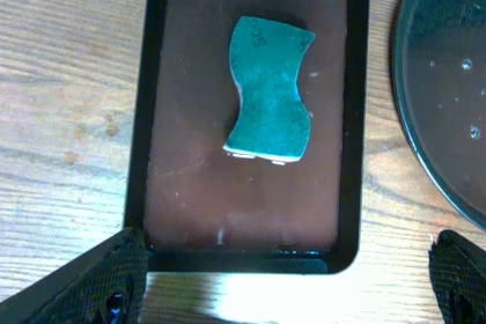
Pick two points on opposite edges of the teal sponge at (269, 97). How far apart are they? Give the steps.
Real span ≈ 11.7 cm
Edges: (266, 159), (274, 20)
Span in the image = √((274 − 266)² + (159 − 20)²) = 139 px
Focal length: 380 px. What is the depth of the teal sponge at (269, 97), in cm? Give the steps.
Distance from the camera = focal length × real span ÷ span in the image = 380 × 11.7 ÷ 139 = 32.0 cm
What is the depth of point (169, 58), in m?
0.332
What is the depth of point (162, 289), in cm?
31.6
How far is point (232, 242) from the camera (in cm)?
32.9
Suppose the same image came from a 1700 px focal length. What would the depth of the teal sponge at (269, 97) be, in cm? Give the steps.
Distance from the camera = focal length × real span ÷ span in the image = 1700 × 11.7 ÷ 139 = 143.1 cm
